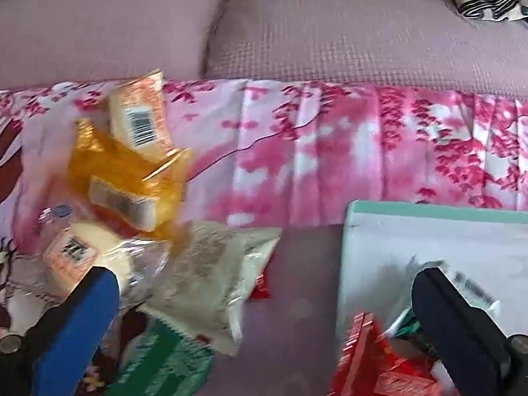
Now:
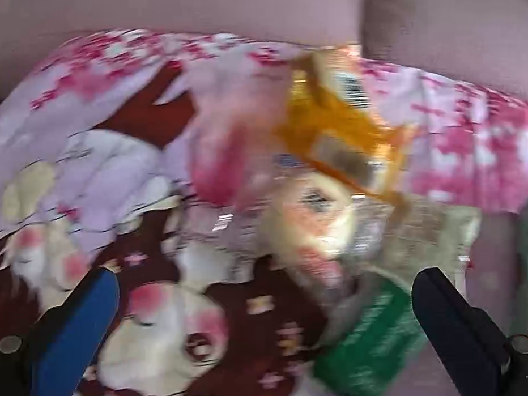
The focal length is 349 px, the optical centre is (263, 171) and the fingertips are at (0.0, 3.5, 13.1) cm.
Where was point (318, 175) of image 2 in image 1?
[81, 223]
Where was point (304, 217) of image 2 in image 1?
[65, 266]
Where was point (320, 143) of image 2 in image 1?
[93, 188]
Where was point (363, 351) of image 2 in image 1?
[135, 391]
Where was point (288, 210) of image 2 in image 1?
[55, 260]
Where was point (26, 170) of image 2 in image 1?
out of view
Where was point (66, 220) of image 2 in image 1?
out of view
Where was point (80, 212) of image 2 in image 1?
out of view
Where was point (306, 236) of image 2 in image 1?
[69, 284]
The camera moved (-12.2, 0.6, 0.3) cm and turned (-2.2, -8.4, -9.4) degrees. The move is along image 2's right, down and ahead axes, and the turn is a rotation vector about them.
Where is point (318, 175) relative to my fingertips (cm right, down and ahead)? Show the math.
Match in image 1: (81, 223)
Lens distortion: too large to triangulate
Depth ≈ 20.9 cm
Right of the camera = (x − centre x) × depth ÷ focal length = (318 − 263) × 20.9 ÷ 349 = 3.3 cm
Down from the camera = (y − centre y) × depth ÷ focal length = (175 − 171) × 20.9 ÷ 349 = 0.2 cm
Offset = (right, down, depth) − fingertips = (3.3, 0.2, 20.9) − (0.0, 3.5, 13.1) = (3.3, -3.3, 7.8) cm
Would the fingertips close on that exact spot? no
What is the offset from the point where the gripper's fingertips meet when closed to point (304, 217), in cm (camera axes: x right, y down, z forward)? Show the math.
Match in image 1: (65, 266)
Lens distortion: too large to triangulate
Depth ≈ 19.3 cm
Right of the camera = (x − centre x) × depth ÷ focal length = (304 − 263) × 19.3 ÷ 349 = 2.3 cm
Down from the camera = (y − centre y) × depth ÷ focal length = (217 − 171) × 19.3 ÷ 349 = 2.5 cm
Offset = (right, down, depth) − fingertips = (2.3, 2.5, 19.3) − (0.0, 3.5, 13.1) = (2.3, -1.0, 6.2) cm
Would the fingertips close on that exact spot? no
